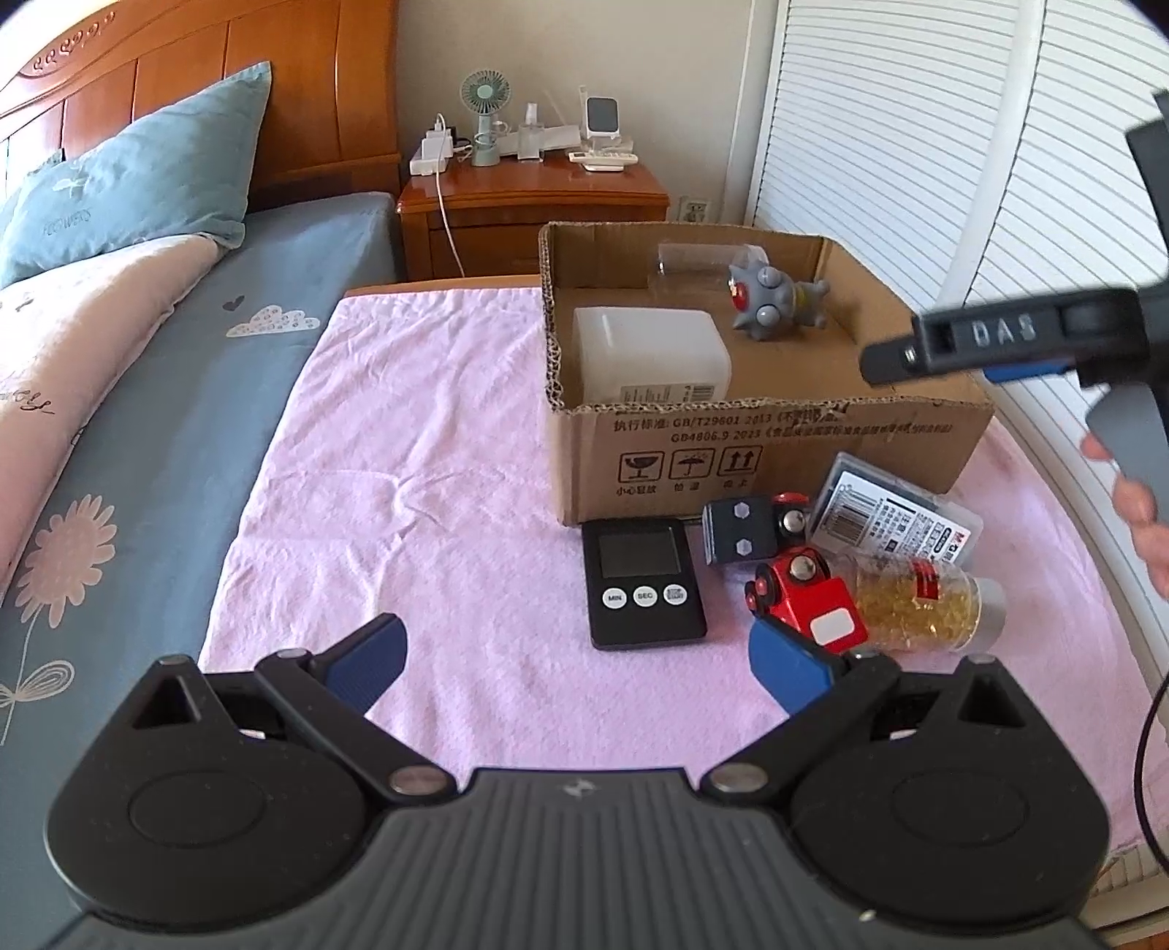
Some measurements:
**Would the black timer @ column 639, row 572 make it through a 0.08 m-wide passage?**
yes

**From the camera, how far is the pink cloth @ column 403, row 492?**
roughly 29.3 cm

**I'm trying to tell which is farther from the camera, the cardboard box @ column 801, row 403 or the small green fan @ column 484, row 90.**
the small green fan

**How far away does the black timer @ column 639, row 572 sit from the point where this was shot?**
roughly 25.3 cm

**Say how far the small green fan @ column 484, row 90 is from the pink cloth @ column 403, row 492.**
roughly 97.0 cm

